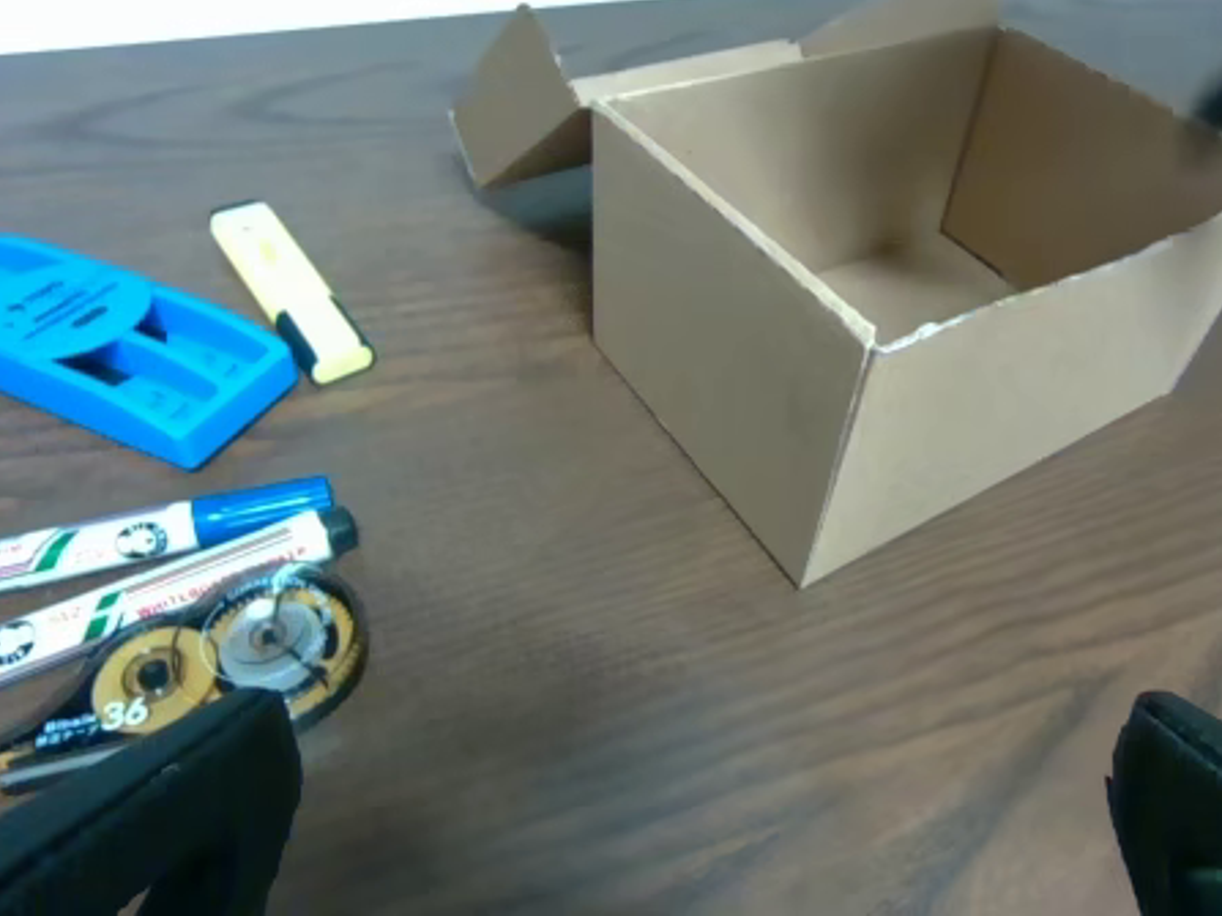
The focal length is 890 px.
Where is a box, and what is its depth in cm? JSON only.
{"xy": [930, 236], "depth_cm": 42.7}
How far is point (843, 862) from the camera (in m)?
0.219
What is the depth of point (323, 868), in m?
0.208
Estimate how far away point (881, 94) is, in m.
0.356
